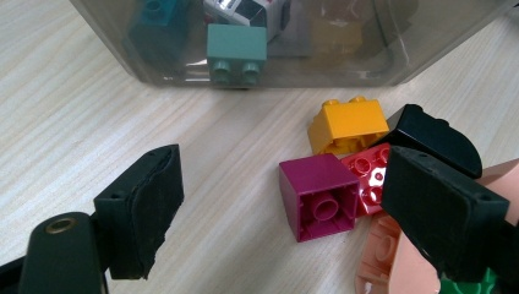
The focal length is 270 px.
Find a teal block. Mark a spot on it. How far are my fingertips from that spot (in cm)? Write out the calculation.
Where the fingertips would meet: pixel (281, 164), depth ≈ 11.4 cm
Teal block: pixel (236, 42), depth ≈ 12.6 cm
Forward = object depth - fingertip depth = 12.6 - 11.4 = 1.2 cm
Right of the fingertips ≈ -2.0 cm
Down from the fingertips ≈ -5.7 cm
Straight-line distance = √(forward² + right² + down²) = √(1.2² + (-2.0)² + (-5.7)²) = 6.2 cm
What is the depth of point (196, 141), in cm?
15.8
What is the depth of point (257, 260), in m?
0.138
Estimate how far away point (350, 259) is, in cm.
14.3
